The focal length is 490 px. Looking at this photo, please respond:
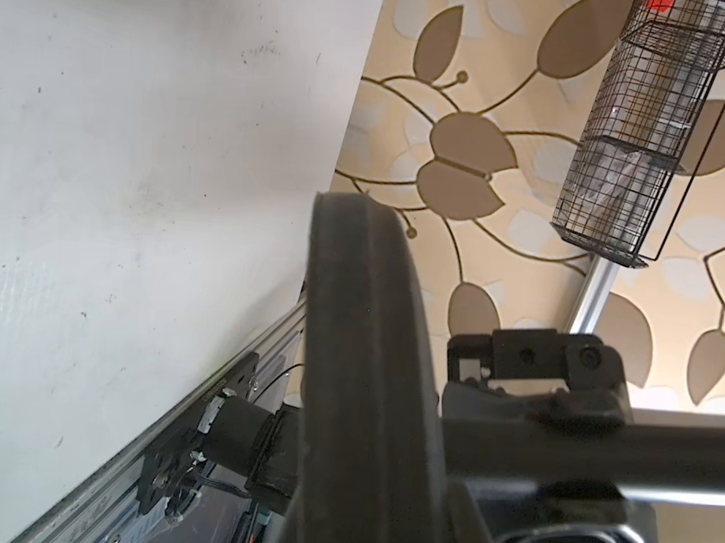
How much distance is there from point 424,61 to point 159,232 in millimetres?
506

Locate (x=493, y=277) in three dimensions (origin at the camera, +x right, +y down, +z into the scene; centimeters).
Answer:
(20.3, 0.6, 74.8)

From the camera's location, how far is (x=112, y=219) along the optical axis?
28.5 centimetres

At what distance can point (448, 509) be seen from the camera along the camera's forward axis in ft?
0.26

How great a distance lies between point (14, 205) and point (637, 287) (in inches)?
28.54

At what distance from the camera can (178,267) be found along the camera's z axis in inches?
14.78

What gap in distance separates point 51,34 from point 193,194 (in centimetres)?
15.7

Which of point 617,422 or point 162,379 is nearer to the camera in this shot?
point 617,422

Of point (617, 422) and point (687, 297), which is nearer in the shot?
point (617, 422)

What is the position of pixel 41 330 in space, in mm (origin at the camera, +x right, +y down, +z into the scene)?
(-167, 28, 267)

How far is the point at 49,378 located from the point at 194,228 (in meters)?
0.13

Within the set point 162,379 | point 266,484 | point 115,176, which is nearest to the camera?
point 115,176

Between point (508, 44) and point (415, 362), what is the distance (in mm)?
698

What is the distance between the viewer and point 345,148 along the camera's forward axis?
0.76 meters

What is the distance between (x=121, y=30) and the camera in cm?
23.7

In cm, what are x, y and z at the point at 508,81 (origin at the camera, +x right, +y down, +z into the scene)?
(21.2, -25.7, 67.7)

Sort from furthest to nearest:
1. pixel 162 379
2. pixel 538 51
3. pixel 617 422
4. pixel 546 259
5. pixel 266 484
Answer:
pixel 546 259, pixel 538 51, pixel 266 484, pixel 162 379, pixel 617 422

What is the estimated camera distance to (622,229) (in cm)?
56.0

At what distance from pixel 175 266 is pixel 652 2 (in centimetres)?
55.6

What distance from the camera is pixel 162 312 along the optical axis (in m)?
0.38

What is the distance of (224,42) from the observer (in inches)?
12.63

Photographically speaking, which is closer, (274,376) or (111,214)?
(111,214)

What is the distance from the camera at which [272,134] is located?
0.45 meters
